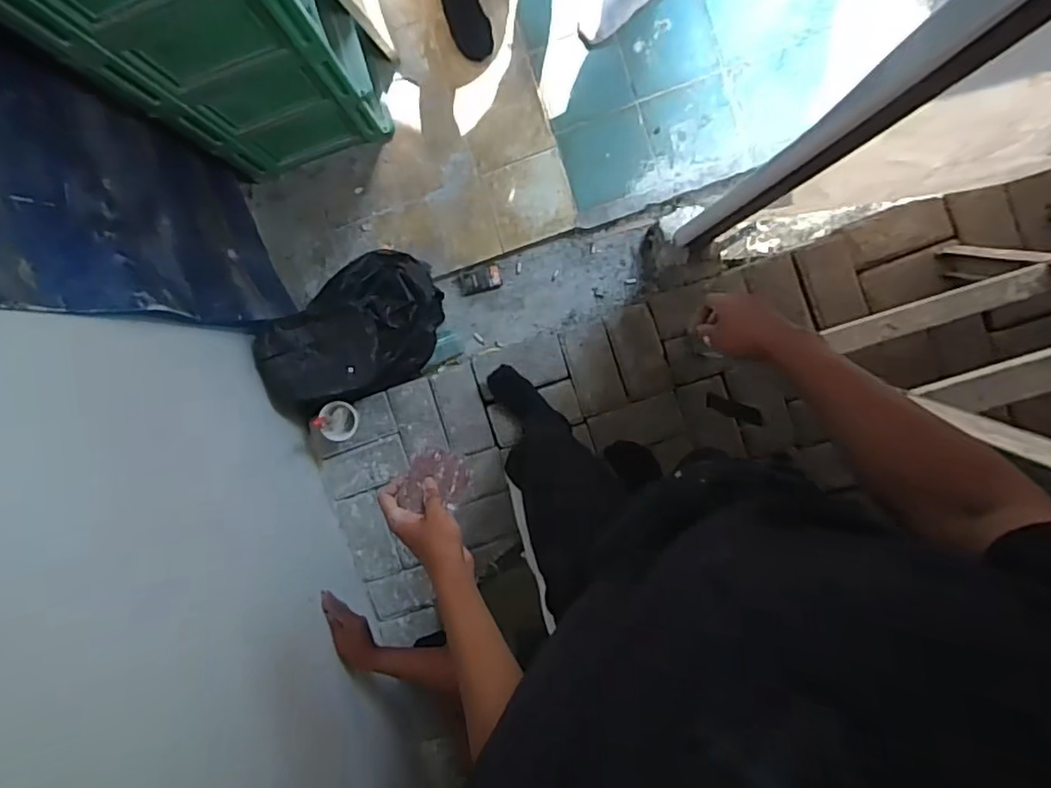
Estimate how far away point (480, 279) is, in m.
1.497
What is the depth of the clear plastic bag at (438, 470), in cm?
72.9
